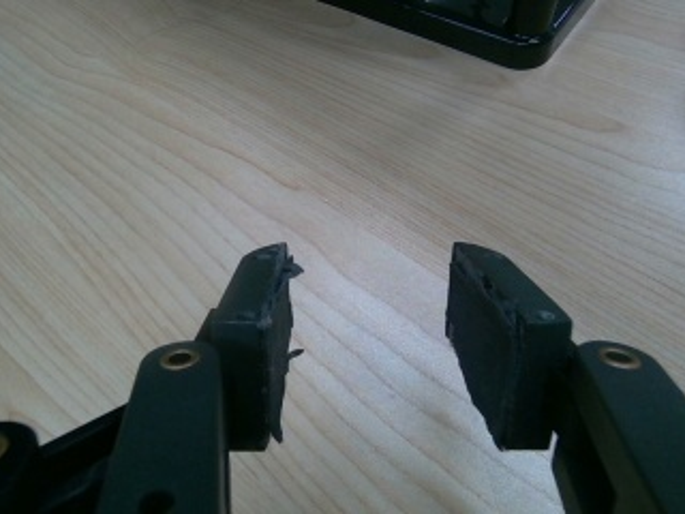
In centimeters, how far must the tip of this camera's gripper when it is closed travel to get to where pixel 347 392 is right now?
4.9

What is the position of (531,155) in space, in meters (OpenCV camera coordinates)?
(0.073, -0.039, 0.180)

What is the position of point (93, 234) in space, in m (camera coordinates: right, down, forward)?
(-0.103, -0.009, 0.190)

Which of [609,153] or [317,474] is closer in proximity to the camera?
[317,474]

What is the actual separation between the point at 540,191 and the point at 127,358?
16.0cm

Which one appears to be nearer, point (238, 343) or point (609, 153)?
point (238, 343)

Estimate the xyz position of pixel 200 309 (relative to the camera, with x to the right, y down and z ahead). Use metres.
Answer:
(-0.051, 0.019, 0.167)

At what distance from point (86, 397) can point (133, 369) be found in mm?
18

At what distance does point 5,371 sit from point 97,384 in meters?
0.04

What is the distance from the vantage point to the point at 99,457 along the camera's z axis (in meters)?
0.06

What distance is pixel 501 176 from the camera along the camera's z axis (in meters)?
0.18

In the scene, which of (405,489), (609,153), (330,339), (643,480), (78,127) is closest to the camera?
(643,480)

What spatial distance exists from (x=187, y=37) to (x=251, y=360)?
229 millimetres

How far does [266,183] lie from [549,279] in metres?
0.11

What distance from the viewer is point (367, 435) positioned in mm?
139

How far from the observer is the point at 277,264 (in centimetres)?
9.3

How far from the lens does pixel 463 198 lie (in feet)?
0.57

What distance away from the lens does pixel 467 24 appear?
20.5 centimetres

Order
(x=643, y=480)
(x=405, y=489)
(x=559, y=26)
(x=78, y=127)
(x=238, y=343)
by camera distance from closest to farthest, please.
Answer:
1. (x=643, y=480)
2. (x=238, y=343)
3. (x=405, y=489)
4. (x=559, y=26)
5. (x=78, y=127)

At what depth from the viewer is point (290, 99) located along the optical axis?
0.21m

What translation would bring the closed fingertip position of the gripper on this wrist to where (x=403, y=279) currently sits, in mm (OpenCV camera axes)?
(15, 1, 49)

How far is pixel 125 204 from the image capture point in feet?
0.64

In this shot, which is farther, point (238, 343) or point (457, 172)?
point (457, 172)

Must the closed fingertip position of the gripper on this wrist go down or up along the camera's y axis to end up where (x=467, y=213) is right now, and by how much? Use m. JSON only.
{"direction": "up", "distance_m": 0.023}

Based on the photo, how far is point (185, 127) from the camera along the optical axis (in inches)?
8.37

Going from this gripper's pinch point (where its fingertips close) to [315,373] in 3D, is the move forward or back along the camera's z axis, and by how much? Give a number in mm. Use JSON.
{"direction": "forward", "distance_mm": 38}

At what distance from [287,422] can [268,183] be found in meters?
0.10
